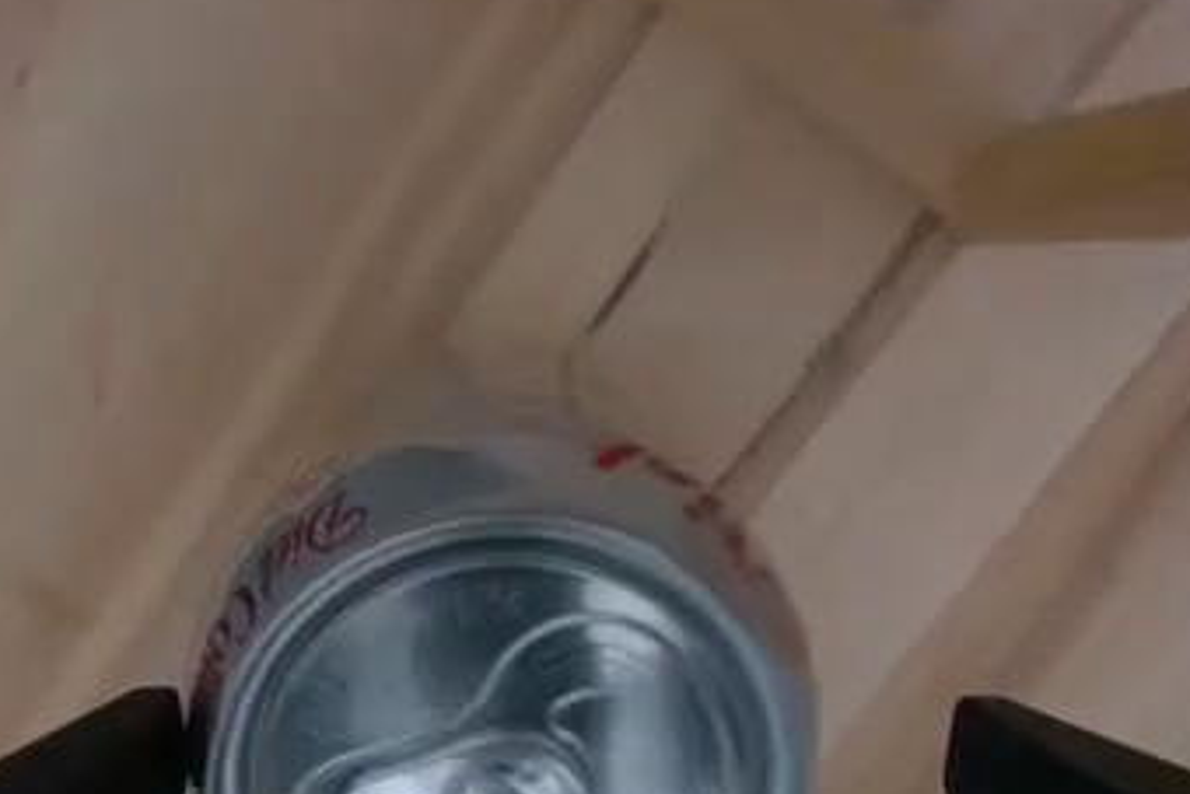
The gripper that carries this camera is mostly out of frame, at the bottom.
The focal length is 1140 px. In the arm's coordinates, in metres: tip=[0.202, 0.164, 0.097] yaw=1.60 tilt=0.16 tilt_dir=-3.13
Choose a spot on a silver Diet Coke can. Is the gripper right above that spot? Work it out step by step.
Silver Diet Coke can: at (505, 750)
Going straight down, the gripper lands at: (599, 757)
Offset right in the image ~ -0.009 m
Offset up in the image ~ 0.006 m
Image right, in the arm's axes = (cos(yaw), sin(yaw)) = (cos(1.60), sin(1.60)) = (-0.029, 1.000)
Image up, in the arm's axes = (-sin(yaw), cos(yaw)) = (-1.000, -0.029)
Move = offset right * image right + offset up * image up = -0.009 * (-0.029, 1.000) + 0.006 * (-1.000, -0.029) = (-0.006, -0.009) m
Goal = tip + move = (0.202, 0.164) + (-0.006, -0.009) = (0.196, 0.155) m
Length of the move = sqrt((-0.006)**2 + (-0.009)**2) = 0.011 m
Lined up (within 0.02 m)? 0.011 < 0.02, so yes
